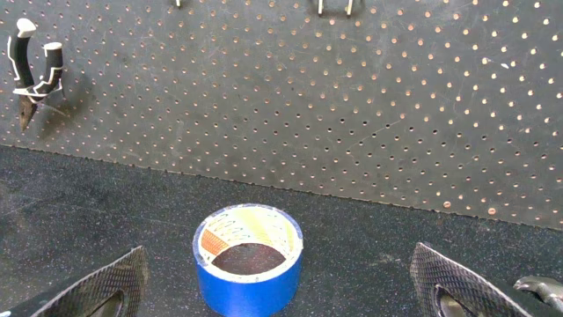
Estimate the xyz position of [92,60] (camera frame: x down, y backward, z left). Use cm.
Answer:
(-12.7, -36.0, 23.6)

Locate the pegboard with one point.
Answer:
(353,105)

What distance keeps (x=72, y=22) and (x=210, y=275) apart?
345 mm

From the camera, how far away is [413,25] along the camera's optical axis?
0.907 ft

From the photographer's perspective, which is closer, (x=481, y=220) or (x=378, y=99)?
(x=378, y=99)

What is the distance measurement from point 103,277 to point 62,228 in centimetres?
30.4

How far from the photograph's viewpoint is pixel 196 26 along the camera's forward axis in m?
0.318

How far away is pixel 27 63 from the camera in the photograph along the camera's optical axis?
1.132ft

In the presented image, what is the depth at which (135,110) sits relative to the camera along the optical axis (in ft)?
1.242

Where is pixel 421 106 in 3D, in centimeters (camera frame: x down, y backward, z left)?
(-5.9, -30.7, -15.2)

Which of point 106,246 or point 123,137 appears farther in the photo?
point 123,137

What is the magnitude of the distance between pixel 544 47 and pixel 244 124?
30.9 centimetres

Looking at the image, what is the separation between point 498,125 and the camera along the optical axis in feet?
0.984

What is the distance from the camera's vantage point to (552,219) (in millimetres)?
332

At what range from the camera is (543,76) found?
0.897ft

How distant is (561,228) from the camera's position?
13.23 inches

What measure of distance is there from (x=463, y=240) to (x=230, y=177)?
0.952ft

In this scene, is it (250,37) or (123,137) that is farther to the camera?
(123,137)
